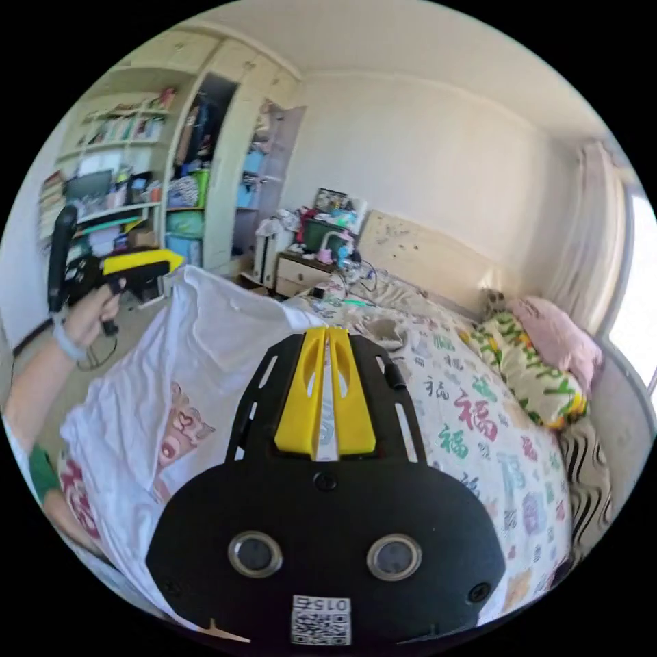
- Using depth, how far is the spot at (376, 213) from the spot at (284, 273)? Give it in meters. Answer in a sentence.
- The distance from the spot at (376, 213) to the spot at (284, 273) is 1.20 m.
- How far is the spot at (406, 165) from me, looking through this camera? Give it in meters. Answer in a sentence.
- In this image, the depth of the spot at (406, 165) is roughly 1.50 m.
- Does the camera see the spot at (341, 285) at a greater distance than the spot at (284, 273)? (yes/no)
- No.
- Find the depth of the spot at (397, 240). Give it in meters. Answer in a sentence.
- From the lens, the spot at (397, 240) is about 1.84 m away.
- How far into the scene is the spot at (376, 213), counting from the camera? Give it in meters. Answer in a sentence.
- The camera sees the spot at (376, 213) at a depth of 1.84 m.
